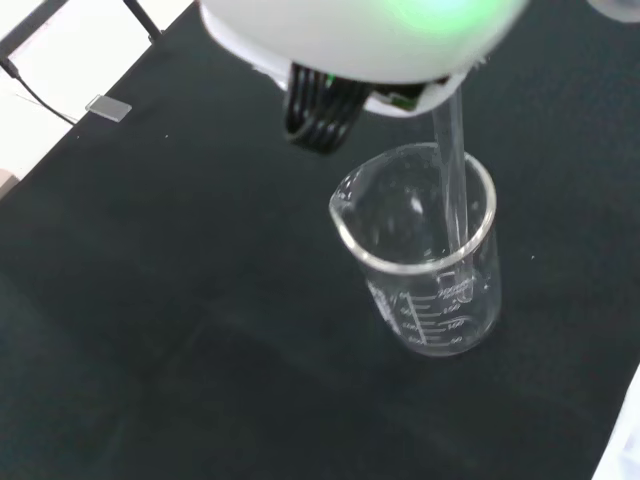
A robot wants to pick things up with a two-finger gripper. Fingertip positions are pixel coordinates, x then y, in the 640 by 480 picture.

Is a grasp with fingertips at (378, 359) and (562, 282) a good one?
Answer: No

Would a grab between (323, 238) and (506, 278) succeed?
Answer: Yes

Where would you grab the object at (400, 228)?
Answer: [[327, 263], [516, 215]]

